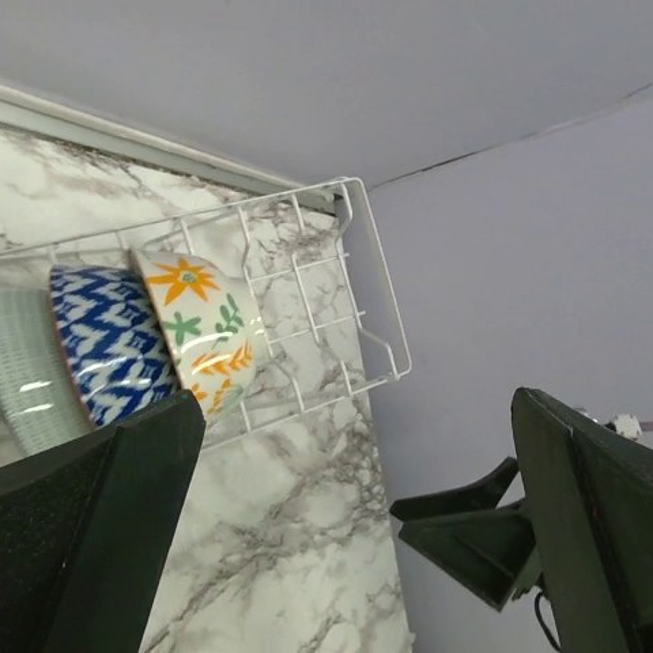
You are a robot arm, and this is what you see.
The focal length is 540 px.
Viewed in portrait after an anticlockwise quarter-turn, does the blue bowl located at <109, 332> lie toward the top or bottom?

bottom

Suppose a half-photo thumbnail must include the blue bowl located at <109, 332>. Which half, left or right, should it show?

left

